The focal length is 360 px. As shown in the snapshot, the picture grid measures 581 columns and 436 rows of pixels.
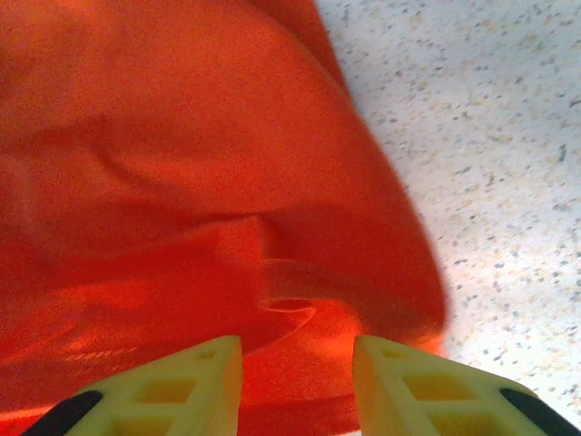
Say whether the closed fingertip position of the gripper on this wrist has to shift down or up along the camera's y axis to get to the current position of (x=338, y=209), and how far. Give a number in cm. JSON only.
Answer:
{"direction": "up", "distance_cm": 4.1}

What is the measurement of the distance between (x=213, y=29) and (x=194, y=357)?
188 millimetres

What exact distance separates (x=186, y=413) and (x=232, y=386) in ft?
0.086

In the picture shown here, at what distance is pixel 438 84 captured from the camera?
7.10 inches

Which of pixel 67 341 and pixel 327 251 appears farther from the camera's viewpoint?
pixel 67 341

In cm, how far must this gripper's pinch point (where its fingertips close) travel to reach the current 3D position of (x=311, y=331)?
10.3

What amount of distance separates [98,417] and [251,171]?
15.6 cm

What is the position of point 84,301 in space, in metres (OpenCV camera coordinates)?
(-0.129, 0.050, 0.220)

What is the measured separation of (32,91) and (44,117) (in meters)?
0.021

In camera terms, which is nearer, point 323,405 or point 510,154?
point 510,154

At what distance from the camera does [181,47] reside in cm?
20.7

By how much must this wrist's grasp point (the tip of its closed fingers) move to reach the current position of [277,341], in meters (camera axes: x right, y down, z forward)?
(-0.009, 0.031, 0.103)

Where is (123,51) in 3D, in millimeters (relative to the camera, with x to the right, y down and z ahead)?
(-102, -104, 215)

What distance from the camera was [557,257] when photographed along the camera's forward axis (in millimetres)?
168

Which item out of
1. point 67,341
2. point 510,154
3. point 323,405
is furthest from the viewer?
point 67,341

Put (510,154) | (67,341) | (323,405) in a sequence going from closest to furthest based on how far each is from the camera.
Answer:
1. (510,154)
2. (323,405)
3. (67,341)

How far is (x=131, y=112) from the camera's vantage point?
0.213 meters

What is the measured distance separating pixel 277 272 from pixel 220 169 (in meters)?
0.067

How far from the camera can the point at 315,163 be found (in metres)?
0.193

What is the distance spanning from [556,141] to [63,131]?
0.910 ft

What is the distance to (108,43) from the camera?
216mm

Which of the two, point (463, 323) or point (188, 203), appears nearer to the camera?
point (463, 323)

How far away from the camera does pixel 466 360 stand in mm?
179

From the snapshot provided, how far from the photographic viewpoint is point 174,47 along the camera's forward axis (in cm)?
20.8

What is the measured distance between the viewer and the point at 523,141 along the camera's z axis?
17.1 cm

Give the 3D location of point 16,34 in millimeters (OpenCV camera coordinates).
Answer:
(-179, -122, 230)

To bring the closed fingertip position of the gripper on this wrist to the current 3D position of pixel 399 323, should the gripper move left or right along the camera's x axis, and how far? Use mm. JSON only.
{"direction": "right", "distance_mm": 54}
